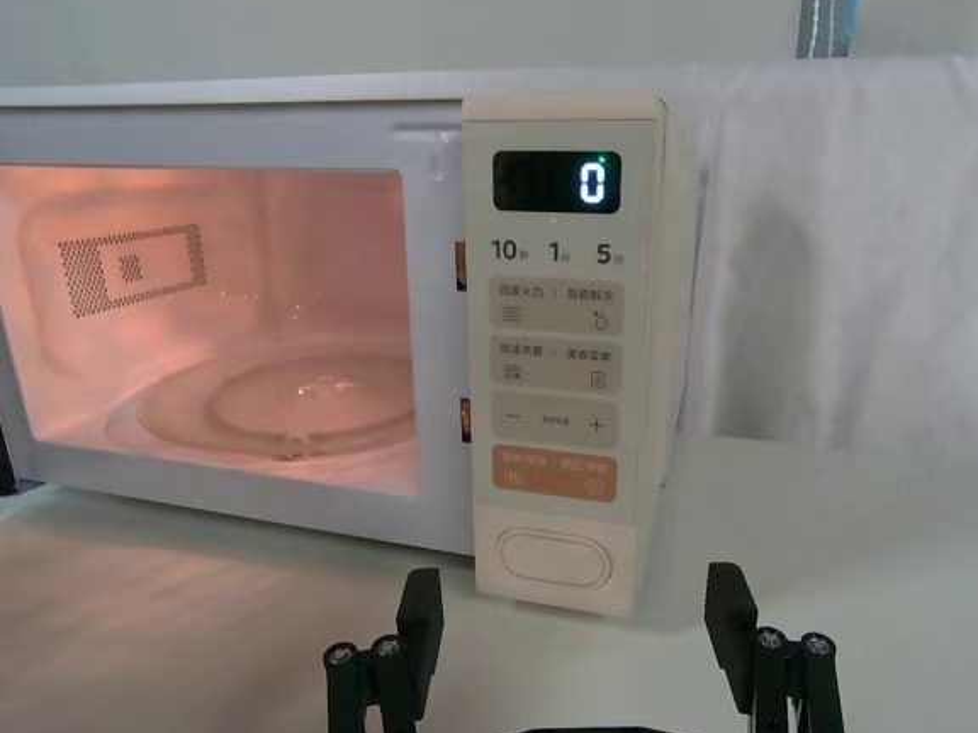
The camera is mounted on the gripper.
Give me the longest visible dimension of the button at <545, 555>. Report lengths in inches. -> 2.3
